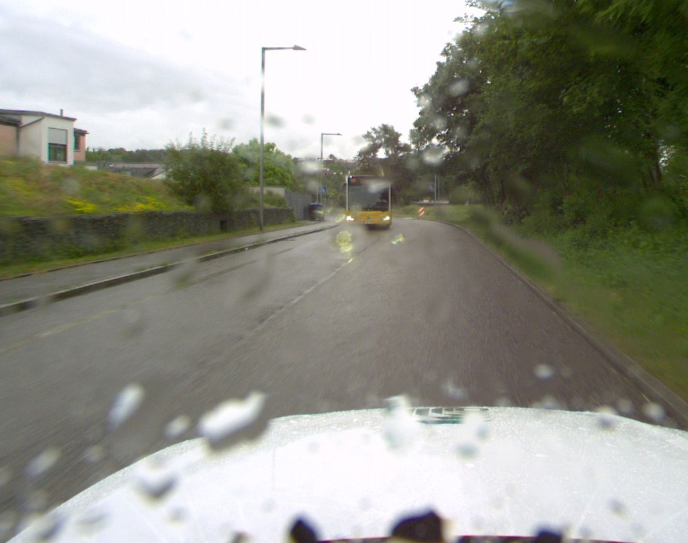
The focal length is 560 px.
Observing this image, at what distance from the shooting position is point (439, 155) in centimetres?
3798

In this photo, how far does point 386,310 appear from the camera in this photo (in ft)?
25.9

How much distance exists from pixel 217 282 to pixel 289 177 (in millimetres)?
39870

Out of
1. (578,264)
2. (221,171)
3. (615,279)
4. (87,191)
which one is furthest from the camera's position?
(221,171)

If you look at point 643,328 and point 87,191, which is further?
point 87,191

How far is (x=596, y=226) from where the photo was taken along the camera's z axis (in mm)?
12623

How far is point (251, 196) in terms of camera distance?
29676 millimetres

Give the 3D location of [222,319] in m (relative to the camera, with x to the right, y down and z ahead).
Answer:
(-1.48, 0.57, 7.77)

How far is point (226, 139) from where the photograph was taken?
75.3 ft

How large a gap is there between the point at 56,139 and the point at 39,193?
2605 centimetres

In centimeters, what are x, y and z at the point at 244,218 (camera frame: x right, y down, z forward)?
(-427, -246, 2659)

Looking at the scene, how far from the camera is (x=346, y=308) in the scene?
804 cm

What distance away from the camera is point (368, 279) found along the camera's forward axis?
11.0 metres

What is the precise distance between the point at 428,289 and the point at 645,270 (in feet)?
11.6

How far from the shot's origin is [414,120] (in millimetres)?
36535

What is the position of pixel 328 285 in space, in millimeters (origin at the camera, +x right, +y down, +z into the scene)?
(-197, 212, 10325)

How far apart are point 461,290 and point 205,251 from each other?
9.33 meters

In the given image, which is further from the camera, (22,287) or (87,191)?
(87,191)

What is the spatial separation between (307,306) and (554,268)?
183 inches

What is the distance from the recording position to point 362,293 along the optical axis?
9227mm

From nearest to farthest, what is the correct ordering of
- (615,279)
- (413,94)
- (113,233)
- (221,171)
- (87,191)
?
(615,279) → (113,233) → (87,191) → (221,171) → (413,94)

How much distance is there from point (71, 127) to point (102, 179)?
23.8 meters

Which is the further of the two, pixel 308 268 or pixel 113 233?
pixel 113 233
